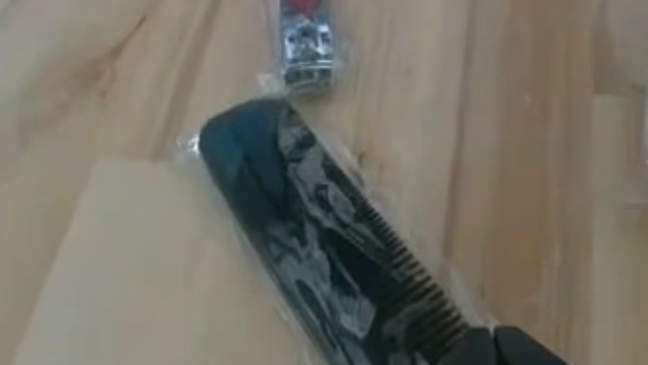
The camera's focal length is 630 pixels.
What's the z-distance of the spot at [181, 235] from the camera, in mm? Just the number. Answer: 165
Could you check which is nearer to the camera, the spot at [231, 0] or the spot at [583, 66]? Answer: spot at [583, 66]
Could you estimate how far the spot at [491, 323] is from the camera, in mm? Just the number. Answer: 133
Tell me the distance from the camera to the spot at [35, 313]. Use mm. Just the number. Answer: 162
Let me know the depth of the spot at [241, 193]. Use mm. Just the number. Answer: 162
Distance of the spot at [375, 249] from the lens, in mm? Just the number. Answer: 145
